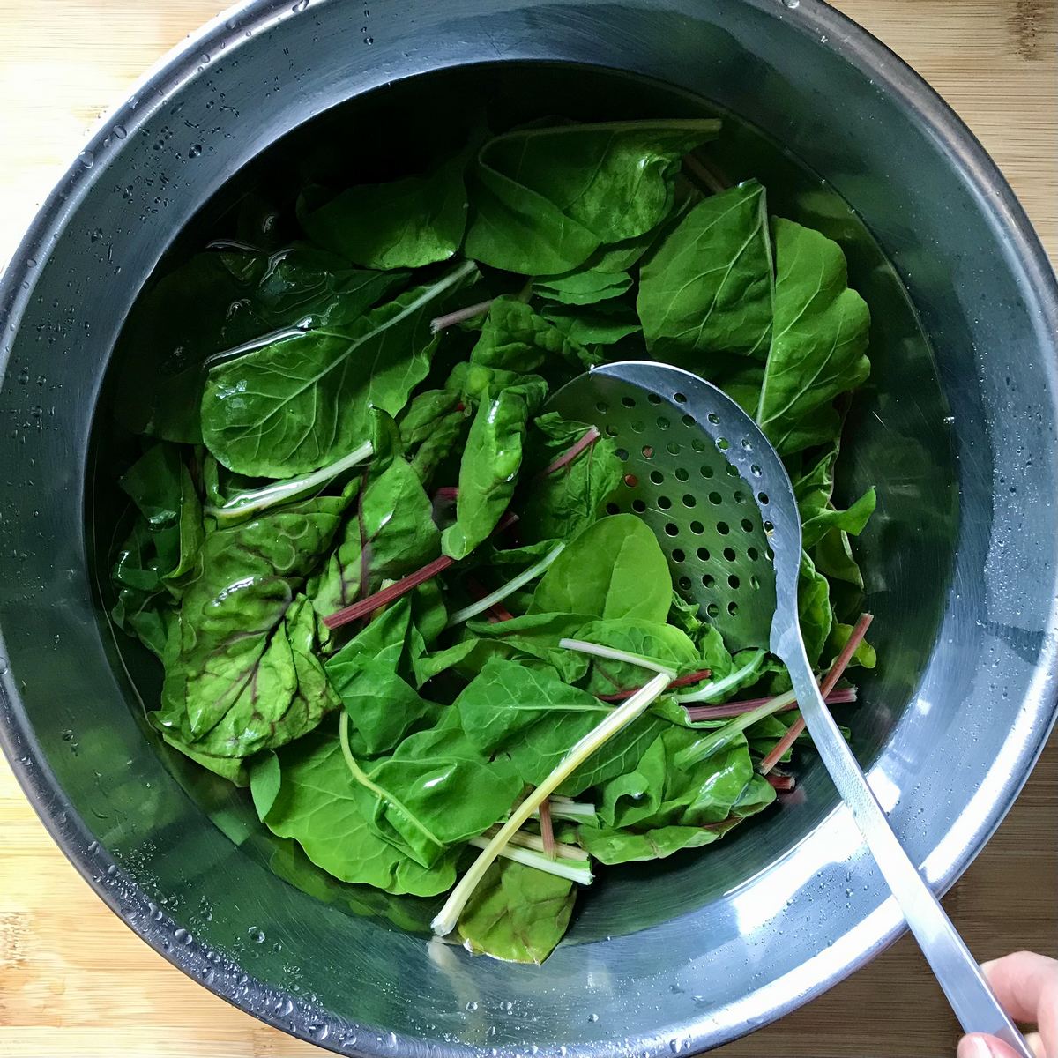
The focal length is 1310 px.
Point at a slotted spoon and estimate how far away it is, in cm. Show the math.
Position in the image: (755, 593)
Opposite edges: (633, 361), (1019, 1054)
Size in pixels = sqrt((1019 - 633)**2 + (1054 - 361)**2) = 793 px
True size ~ 23.2 cm
Distance = focal length * true size / size in pixels = 1310 * 23.2 / 793 = 38.3 cm
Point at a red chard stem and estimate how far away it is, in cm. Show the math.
Position in the image: (823, 689)
Opposite edges: (762, 774), (872, 615)
Size in pixels = sqrt((872 - 762)**2 + (774 - 615)**2) = 193 px
True size ~ 5.7 cm
Distance = focal length * true size / size in pixels = 1310 * 5.7 / 193 = 38.7 cm
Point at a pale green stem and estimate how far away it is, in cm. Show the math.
Position in the image: (543, 793)
Opposite edges: (430, 924), (659, 672)
Size in pixels = sqrt((659 - 430)**2 + (924 - 672)**2) = 341 px
True size ~ 9.9 cm
Distance = focal length * true size / size in pixels = 1310 * 9.9 / 341 = 38.0 cm
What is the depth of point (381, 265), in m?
0.380
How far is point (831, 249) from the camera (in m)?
0.365
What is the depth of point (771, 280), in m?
0.378
